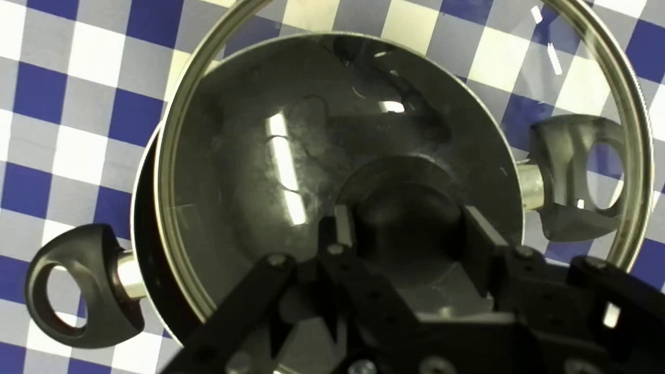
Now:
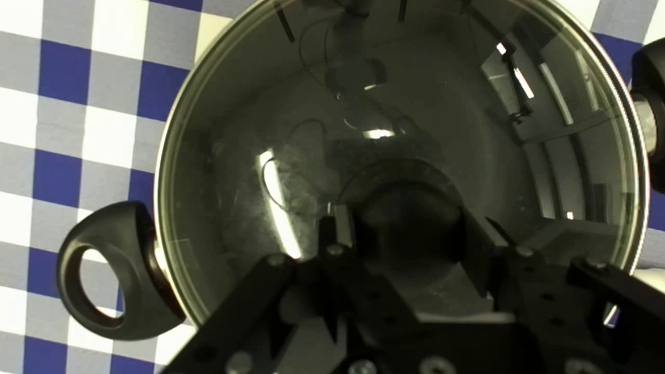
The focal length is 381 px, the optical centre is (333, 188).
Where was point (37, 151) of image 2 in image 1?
[8, 164]
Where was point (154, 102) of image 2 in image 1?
[125, 125]
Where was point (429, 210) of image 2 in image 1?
moved
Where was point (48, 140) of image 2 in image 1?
[19, 154]
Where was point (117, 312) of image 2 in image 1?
[78, 321]
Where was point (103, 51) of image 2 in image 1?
[79, 77]
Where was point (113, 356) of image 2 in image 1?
[72, 360]
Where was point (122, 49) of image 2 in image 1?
[97, 76]
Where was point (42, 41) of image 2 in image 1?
[20, 63]
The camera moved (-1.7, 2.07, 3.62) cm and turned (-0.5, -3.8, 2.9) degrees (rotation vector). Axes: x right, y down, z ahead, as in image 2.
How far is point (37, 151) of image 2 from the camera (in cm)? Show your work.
In image 1: (8, 164)
Lens distortion: small
Without the rotation = (8, 164) rotated by (0.5, 3.8, -2.9) degrees = (48, 177)
Disparity in y = 177 - 151 = 26 px
Pixels from centre = 177 - 188 = -11 px
Depth = (focal length * move down - pixels from centre * move ahead) / disparity = (381 * 2.07 - (-11) * 3.62) / 26 = (788.67 - (-39.82)) / 26 = 828.49 / 26 = 31.9 cm
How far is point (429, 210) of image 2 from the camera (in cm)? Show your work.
In image 1: it moved, so can't triangulate
Depth by eye: about 15.7 cm
